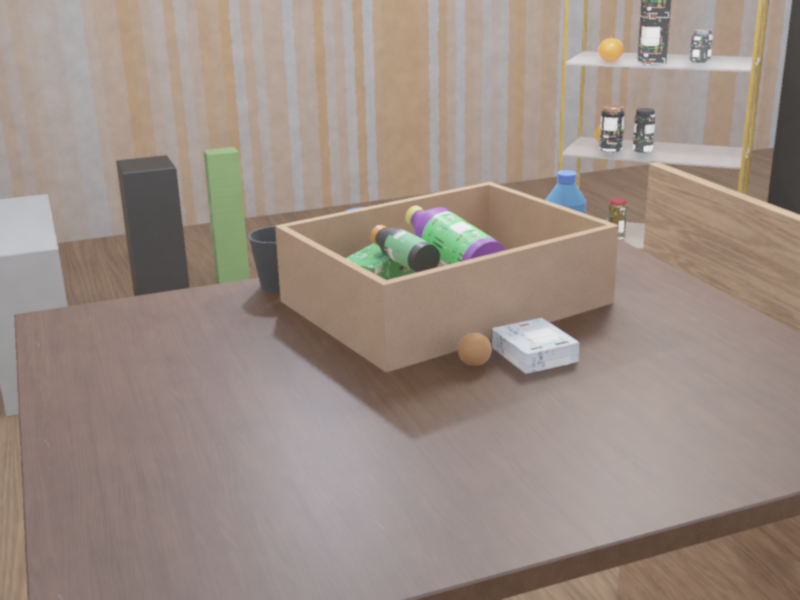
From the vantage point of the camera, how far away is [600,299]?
1432 mm

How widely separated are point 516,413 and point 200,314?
1.764 ft

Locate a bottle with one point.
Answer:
(451, 235)

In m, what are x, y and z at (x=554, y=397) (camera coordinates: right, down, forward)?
(0.186, 0.118, 1.178)

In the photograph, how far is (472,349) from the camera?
4.060 feet

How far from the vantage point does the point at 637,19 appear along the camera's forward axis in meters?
5.30

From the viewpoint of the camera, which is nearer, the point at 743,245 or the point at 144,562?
the point at 144,562

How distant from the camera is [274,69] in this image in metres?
4.65

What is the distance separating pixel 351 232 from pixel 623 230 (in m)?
2.10

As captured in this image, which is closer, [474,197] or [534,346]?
[534,346]

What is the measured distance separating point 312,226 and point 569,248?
0.38 metres

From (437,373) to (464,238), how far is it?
0.20 m

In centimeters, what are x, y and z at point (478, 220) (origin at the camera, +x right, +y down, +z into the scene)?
(13.2, -13.3, 163.7)

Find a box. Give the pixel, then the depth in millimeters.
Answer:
[534,345], 1249 millimeters

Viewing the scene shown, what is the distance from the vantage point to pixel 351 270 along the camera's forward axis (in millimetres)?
1269

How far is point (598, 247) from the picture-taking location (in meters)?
1.40

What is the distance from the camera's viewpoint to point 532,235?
155.9cm

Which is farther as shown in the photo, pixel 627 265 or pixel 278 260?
pixel 627 265

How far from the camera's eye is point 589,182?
5.32m
